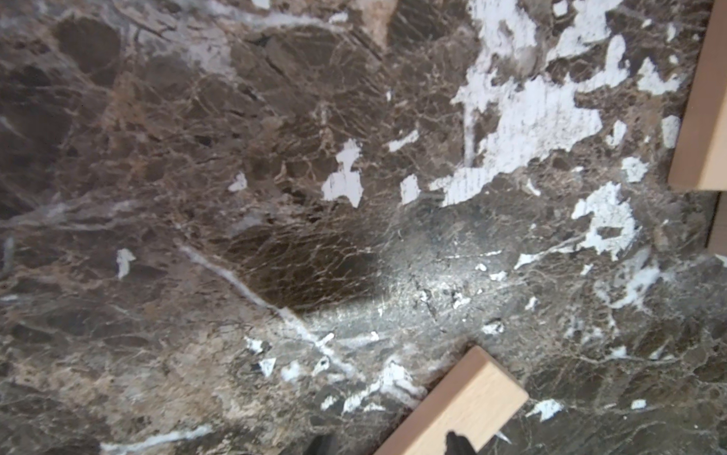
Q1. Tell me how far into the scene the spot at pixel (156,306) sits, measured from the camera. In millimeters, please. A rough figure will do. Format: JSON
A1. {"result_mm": 130}

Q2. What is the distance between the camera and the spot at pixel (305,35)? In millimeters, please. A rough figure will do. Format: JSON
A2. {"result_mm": 116}

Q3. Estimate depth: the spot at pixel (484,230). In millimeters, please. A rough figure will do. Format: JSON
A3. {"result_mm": 135}

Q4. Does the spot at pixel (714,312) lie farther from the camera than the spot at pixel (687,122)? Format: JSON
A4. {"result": true}

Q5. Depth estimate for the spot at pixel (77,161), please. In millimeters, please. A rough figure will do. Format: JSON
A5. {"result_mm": 118}

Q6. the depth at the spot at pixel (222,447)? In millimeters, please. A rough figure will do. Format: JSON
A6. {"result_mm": 146}

